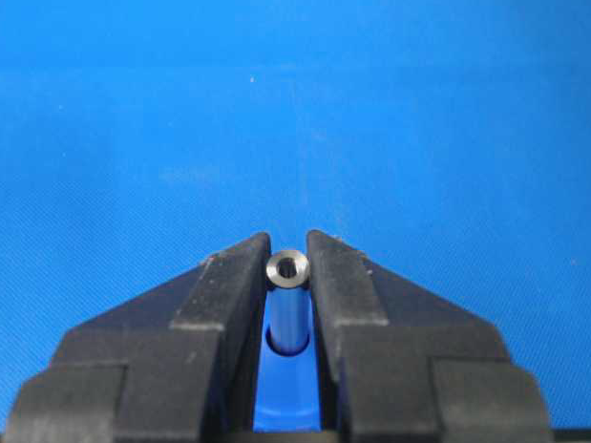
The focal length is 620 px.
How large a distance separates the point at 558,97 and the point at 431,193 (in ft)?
0.315

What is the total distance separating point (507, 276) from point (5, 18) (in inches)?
10.81

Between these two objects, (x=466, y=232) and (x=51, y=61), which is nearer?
(x=466, y=232)

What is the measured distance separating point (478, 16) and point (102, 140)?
214mm

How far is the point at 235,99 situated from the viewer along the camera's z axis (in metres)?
0.298

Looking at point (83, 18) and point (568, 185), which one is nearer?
point (568, 185)

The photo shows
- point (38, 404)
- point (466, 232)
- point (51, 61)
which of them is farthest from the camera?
point (51, 61)

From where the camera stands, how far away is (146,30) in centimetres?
32.0

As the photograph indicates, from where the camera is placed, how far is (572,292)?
254 millimetres

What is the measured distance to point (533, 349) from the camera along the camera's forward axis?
0.240 metres

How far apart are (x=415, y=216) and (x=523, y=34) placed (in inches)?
5.56

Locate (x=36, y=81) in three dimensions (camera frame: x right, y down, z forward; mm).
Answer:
(-123, -67, 295)

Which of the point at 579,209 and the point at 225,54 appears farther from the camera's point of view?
the point at 225,54

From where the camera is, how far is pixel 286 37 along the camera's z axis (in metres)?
0.324

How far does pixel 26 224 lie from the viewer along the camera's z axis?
253 millimetres

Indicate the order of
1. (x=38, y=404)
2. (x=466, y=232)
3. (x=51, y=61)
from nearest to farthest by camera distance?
(x=38, y=404)
(x=466, y=232)
(x=51, y=61)

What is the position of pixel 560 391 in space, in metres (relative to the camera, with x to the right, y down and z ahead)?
(0.099, 0.064, 0.231)

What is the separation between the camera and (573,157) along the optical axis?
294 millimetres

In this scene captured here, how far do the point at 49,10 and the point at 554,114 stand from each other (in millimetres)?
263

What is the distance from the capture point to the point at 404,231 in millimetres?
265

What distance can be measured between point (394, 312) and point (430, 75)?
0.812ft

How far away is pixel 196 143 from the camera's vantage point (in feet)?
0.925

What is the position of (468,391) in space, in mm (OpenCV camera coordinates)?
(20, 20, 72)
